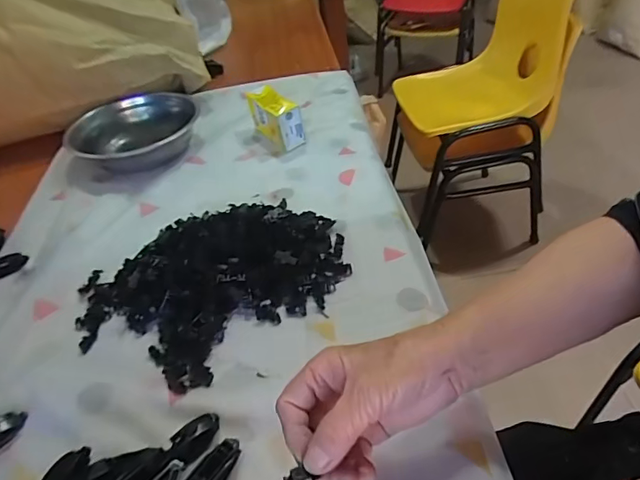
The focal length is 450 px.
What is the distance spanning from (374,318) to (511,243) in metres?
0.949

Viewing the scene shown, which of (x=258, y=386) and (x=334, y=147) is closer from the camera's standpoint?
(x=258, y=386)

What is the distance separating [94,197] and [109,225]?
3.79 inches

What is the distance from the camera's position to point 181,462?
34.8 cm

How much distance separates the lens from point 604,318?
0.338 meters

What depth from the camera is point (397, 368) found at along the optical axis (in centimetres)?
27.7

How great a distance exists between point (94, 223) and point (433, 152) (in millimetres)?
752

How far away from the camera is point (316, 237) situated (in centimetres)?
51.7

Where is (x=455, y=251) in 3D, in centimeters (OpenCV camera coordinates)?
(37.7, 3.3, 123.8)

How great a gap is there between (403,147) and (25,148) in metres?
0.989

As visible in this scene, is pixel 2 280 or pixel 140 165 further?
pixel 140 165

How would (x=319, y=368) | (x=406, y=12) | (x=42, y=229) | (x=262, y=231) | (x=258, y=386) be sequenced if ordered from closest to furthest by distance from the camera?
(x=319, y=368) < (x=258, y=386) < (x=262, y=231) < (x=42, y=229) < (x=406, y=12)

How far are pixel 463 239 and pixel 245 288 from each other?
88.1cm

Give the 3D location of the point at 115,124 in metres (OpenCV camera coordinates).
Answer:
(-0.332, -0.188, 0.734)

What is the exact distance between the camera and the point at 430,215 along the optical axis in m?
1.163

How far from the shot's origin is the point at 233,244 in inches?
19.50

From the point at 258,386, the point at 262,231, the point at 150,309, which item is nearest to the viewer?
the point at 258,386

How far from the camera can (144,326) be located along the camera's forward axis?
0.470m

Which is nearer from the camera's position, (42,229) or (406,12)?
(42,229)

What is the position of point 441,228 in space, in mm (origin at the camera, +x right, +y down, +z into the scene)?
(322, -31, 1178)

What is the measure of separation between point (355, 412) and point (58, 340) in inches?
13.75

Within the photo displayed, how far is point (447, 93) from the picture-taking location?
3.862ft

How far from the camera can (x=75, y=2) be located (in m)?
0.759
